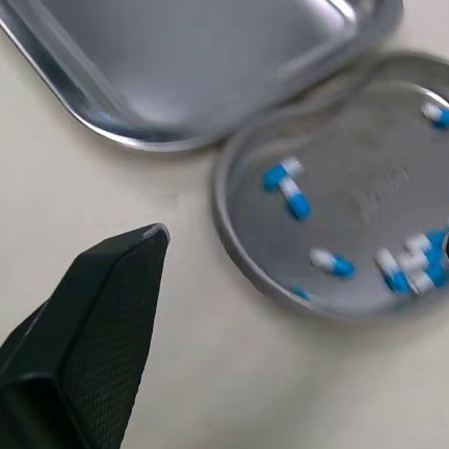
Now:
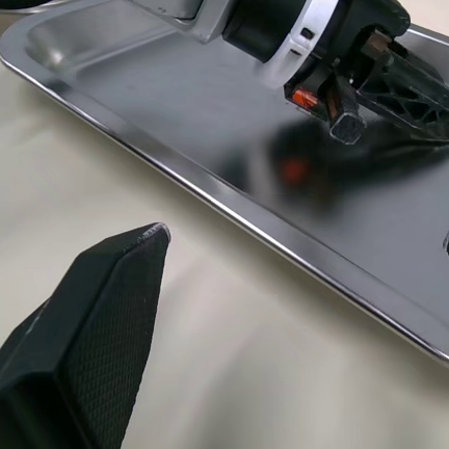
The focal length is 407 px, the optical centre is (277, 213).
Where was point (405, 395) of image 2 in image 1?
[65, 142]
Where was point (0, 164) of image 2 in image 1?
out of view
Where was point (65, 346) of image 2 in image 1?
on the gripper
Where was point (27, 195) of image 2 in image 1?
out of view
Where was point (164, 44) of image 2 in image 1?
out of view
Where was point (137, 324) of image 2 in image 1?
on the gripper
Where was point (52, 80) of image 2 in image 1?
out of view
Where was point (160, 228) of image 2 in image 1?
on the gripper
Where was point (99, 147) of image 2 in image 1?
out of view
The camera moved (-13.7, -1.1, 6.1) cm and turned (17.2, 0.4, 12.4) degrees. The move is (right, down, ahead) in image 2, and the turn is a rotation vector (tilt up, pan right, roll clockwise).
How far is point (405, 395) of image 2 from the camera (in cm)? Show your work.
Match in image 1: (65, 142)
Lens distortion: small
Without the rotation = (65, 142) rotated by (-17.2, -0.4, -12.4) degrees = (62, 313)
Disparity in x = 62 - 405 = -343 px
Pixels from centre = 62 - 277 = -215 px
Depth = (focal length × move right - pixels from centre × move ahead) / disparity = (407 × (-13.7) - (-215) × 6.1) / (-343) = (-5575.9 - (-1311.5)) / (-343) = -4264.4 / (-343) = 12.4 cm
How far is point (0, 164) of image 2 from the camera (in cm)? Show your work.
Match in image 1: out of view, so can't triangulate
Estimated depth ≈ 17.7 cm
